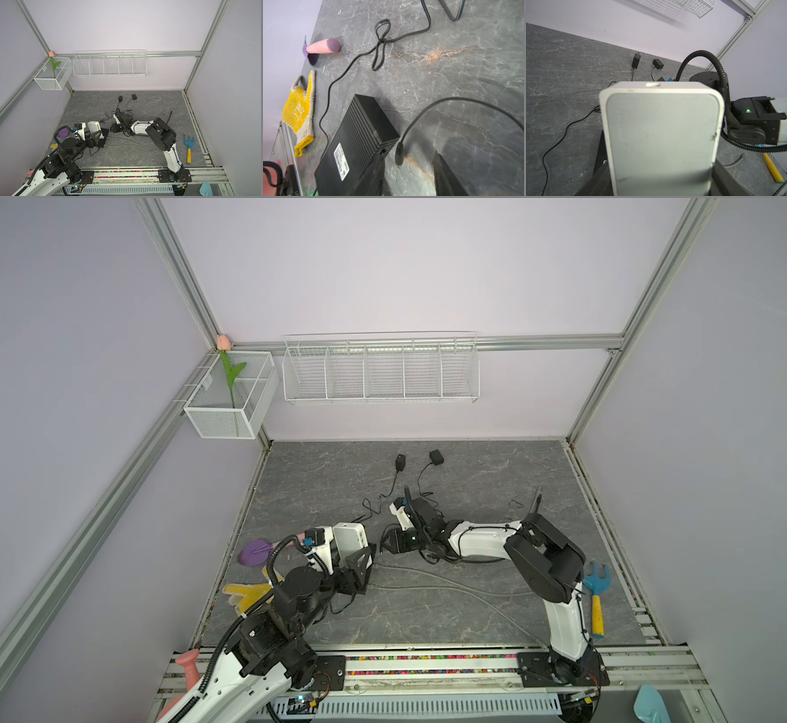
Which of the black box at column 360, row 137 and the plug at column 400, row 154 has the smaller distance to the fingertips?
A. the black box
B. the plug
B

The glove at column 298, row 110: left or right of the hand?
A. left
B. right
A

